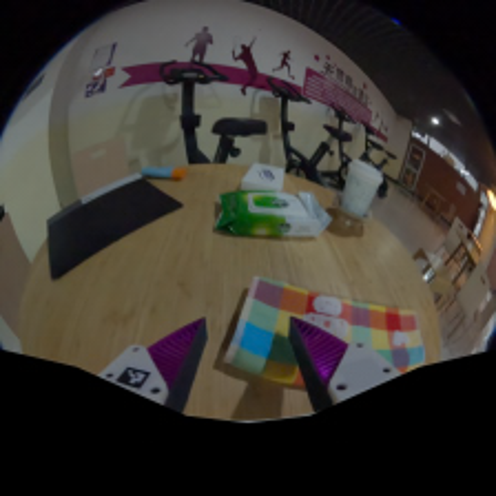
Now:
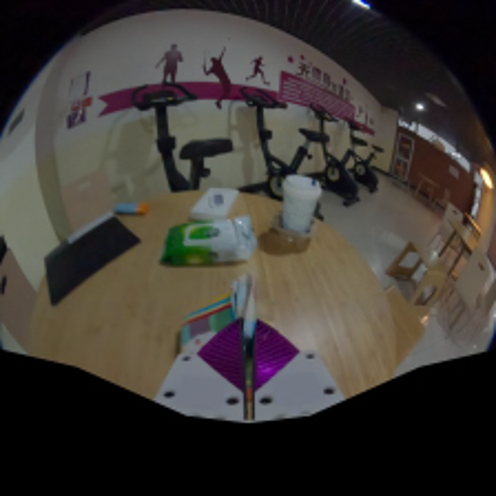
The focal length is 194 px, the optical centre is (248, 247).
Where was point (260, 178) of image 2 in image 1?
hidden
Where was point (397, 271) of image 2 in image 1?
hidden
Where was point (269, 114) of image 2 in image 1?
[292, 107]
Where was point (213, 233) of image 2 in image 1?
[282, 203]
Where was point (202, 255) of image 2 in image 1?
[273, 225]
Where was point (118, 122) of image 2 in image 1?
[139, 96]
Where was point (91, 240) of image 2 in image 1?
[114, 200]
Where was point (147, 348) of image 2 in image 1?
[216, 341]
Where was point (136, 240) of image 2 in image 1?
[176, 204]
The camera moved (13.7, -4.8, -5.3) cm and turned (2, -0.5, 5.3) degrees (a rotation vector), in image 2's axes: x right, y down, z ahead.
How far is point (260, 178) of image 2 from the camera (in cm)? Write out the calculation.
In image 1: hidden, so can't triangulate
Depth ~ 266.7 cm
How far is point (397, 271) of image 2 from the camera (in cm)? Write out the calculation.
In image 1: hidden, so can't triangulate
Depth ~ 148.1 cm
